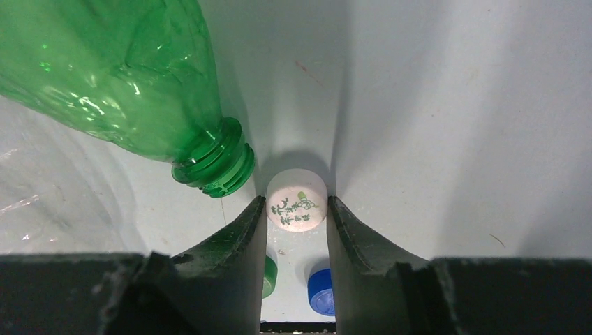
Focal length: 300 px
Project the centers of the white cap at pixel (297, 188) and the green bottle at pixel (107, 65) onto the image's horizontal axis. Which end of the resulting interval, right or left, comes from the green bottle at pixel (107, 65)? Left
From the camera's view, a person staring at the green bottle at pixel (107, 65) hears 'look at the white cap at pixel (297, 188)'. Which way do they turn, right or left? Right
If fog creeps into the image from the bottom edge, which of the white cap at pixel (297, 188) or the green bottle at pixel (107, 65) is swallowed first? The white cap
